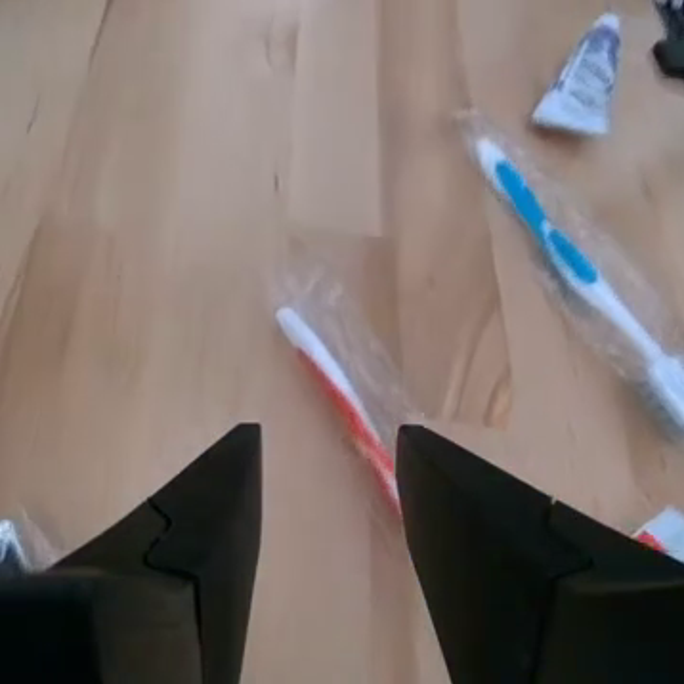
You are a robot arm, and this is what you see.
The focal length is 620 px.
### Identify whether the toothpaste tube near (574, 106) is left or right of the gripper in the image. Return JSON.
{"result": "right"}

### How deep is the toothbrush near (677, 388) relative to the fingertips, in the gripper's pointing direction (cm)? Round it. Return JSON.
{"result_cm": 12}

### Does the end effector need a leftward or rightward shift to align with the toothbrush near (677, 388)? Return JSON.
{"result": "right"}

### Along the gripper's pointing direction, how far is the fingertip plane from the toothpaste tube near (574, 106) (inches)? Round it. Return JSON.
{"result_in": 10}

